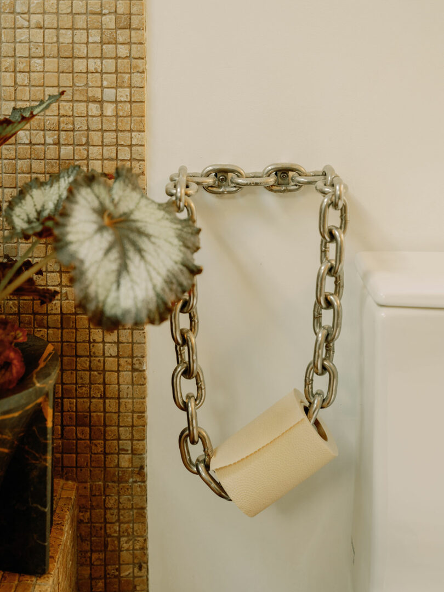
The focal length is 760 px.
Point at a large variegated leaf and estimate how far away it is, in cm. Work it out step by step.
Pixel: (125, 251)
Edges: (80, 177), (165, 318)
Size in the image = sqrt((165 - 80)^2 + (318 - 177)^2) = 165 px
Real size ≈ 12.6 cm
Depth = focal length * real size / size in the image = 760 * 12.6 / 165 = 58.0 cm
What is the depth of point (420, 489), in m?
0.693
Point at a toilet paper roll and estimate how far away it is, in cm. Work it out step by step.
Pixel: (272, 454)
Edges: (226, 490), (318, 420)
Size in the image = sqrt((318 - 226)^2 + (490 - 420)^2) = 116 px
Real size ≈ 10.9 cm
Depth = focal length * real size / size in the image = 760 * 10.9 / 116 = 71.4 cm
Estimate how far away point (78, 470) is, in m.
0.818
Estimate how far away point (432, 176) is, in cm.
77.6
